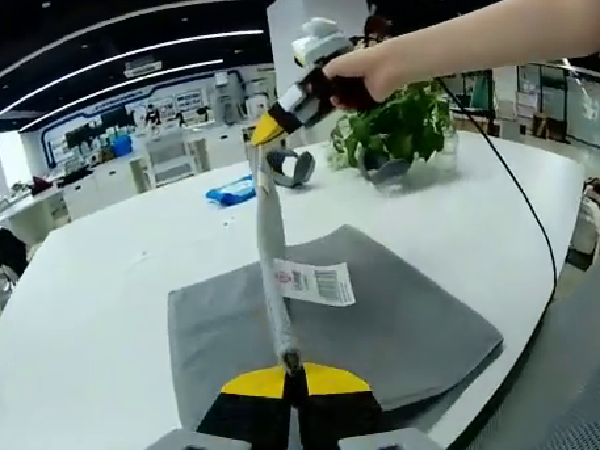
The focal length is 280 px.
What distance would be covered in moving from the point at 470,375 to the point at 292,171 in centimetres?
78.5

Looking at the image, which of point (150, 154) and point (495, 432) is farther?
point (150, 154)

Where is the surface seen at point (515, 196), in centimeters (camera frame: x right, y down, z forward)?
(59.4, -8.8, 59.6)

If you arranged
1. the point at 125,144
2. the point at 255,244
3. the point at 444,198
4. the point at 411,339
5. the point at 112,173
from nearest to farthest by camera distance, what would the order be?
the point at 411,339
the point at 255,244
the point at 444,198
the point at 112,173
the point at 125,144

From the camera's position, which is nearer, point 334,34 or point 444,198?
point 334,34

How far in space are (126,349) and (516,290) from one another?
22.50 inches

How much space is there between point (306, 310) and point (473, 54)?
0.359m

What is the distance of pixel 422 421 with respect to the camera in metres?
0.192

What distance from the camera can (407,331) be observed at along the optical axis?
296 millimetres

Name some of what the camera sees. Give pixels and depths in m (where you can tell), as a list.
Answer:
- white label (315, 282)
- grey towel (394, 312): 0.326 m

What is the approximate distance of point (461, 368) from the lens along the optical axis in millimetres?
233

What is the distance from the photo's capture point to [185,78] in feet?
17.121

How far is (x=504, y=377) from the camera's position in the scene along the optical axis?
204 mm

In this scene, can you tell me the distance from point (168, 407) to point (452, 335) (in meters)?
0.336

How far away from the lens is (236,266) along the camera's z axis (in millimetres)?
466

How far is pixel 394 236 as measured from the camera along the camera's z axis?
49.2 cm

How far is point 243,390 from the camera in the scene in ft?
0.266

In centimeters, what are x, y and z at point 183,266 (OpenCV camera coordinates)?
(-22.0, 7.7, 48.5)
